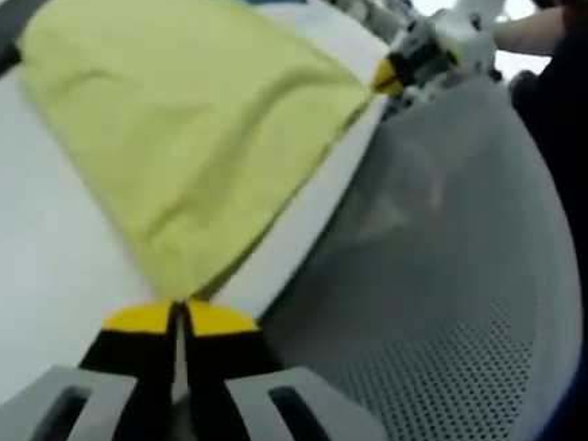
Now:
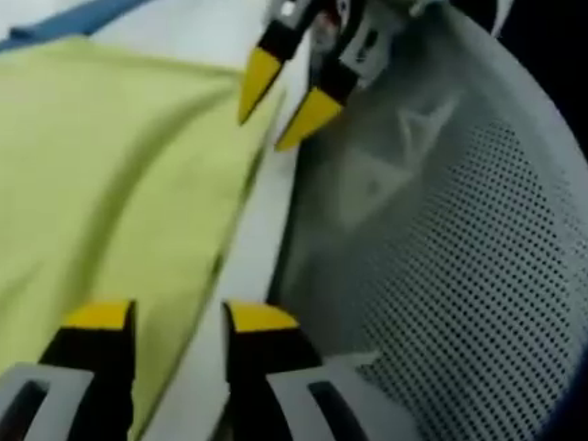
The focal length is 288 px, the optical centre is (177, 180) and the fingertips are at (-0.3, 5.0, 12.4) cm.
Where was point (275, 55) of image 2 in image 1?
[395, 70]
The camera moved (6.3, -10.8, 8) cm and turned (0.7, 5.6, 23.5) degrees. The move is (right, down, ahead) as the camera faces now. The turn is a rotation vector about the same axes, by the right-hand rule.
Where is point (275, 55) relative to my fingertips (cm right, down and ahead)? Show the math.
Match in image 1: (395, 70)
Lens distortion: too large to triangulate
Estimated depth ~ 14.7 cm
Right of the camera ~ 5.6 cm
Down from the camera ~ -7.1 cm
Offset = (right, down, depth) - fingertips = (5.6, -7.1, 14.7) - (-0.3, 5.0, 12.4) = (5.9, -12.1, 2.3) cm
Between the fingers? no
